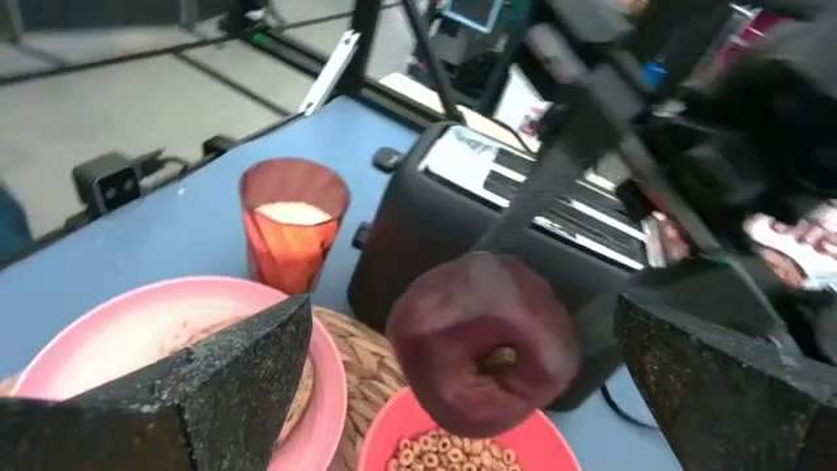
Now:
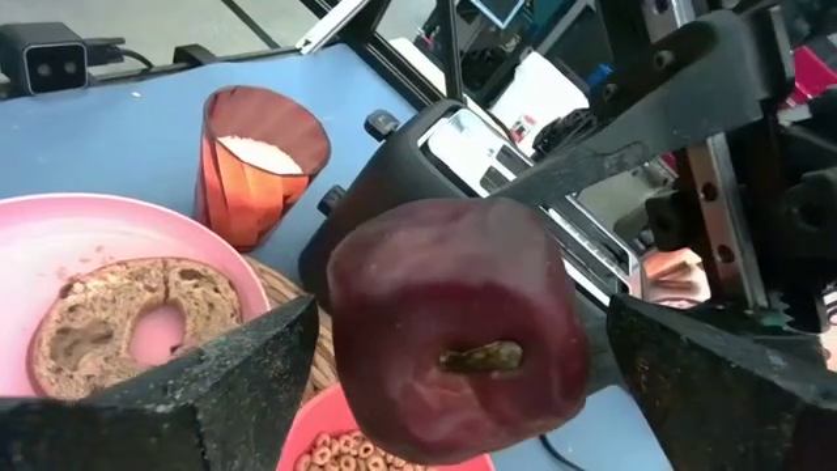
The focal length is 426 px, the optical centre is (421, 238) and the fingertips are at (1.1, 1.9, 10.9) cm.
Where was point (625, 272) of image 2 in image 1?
[641, 232]
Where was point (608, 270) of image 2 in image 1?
[626, 234]
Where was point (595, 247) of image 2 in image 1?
[612, 217]
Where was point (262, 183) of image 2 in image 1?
[299, 237]
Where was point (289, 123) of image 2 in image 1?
[310, 180]
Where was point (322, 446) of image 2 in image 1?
[405, 449]
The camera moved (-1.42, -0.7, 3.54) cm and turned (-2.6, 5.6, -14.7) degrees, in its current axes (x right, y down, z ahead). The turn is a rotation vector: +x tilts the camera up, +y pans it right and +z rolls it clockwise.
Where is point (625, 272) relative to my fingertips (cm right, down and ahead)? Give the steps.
Match in image 1: (641, 232)
Lens distortion: small
Corrected for the turn = (641, 232) rotated by (2.6, -5.6, 14.7) degrees = (588, 262)
Parallax in x = 588 - 625 = -37 px
Pixels from centre = 588 - 421 = 167 px
Depth = (focal length * move right - pixels from centre * move ahead) / parallax = (426 * (-1.42) - 167 * 3.54) / (-37) = (-604.92 - 591.18) / (-37) = -1196.1 / (-37) = 32.3 cm
Right of the camera: about 15.7 cm
Down from the camera: about 2.7 cm
From the fingertips = (right, down, depth) - fingertips = (15.7, 2.7, 32.3) - (1.1, 1.9, 10.9) = (14.6, 0.8, 21.4) cm
Between the fingers? no
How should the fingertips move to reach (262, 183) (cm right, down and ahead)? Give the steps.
Match in image 1: (299, 237)
Lens distortion: small
Corrected for the turn = (299, 237) rotated by (2.6, -5.6, 14.7) degrees = (260, 180)
Parallax in y = 180 - 183 = -3 px, too small to triangulate
Depth by eye: about 28.0 cm
Right of the camera = (x - centre x) * depth / focal length = (262 - 421) * 28.0 / 426 = -10.5 cm
Down from the camera = (y - centre y) * depth / focal length = (183 - 238) * 28.0 / 426 = -3.6 cm
From the fingertips = (right, down, depth) - fingertips = (-10.5, -3.6, 28.0) - (1.1, 1.9, 10.9) = (-11.6, -5.5, 17.1) cm
Between the fingers? no
